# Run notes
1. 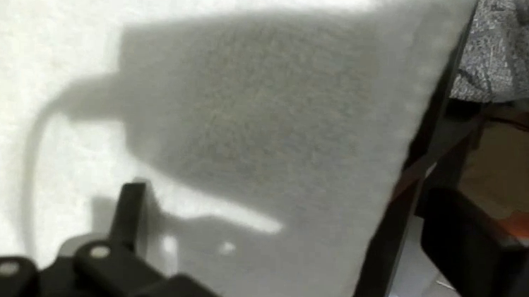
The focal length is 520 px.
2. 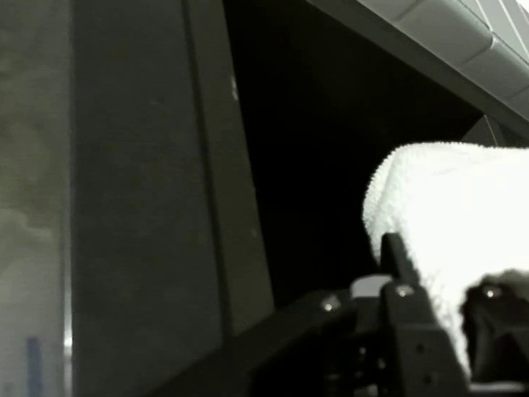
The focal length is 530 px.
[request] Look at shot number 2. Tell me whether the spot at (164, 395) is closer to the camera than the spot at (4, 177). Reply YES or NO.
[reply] YES.
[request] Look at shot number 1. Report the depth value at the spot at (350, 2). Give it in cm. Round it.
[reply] 13 cm.
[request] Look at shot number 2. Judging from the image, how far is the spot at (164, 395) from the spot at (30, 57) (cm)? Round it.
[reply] 12 cm.
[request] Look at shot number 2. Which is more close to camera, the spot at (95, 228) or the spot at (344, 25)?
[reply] The spot at (95, 228).
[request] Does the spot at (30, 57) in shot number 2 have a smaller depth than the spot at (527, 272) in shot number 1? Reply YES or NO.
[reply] NO.
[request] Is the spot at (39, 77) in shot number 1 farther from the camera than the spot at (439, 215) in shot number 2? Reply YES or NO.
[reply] YES.
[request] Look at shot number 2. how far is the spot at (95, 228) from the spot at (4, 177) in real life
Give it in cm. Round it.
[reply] 6 cm.
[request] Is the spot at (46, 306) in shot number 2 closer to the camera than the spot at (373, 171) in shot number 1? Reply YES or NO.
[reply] YES.
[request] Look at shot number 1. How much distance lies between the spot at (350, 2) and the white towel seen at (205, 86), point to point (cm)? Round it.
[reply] 5 cm.
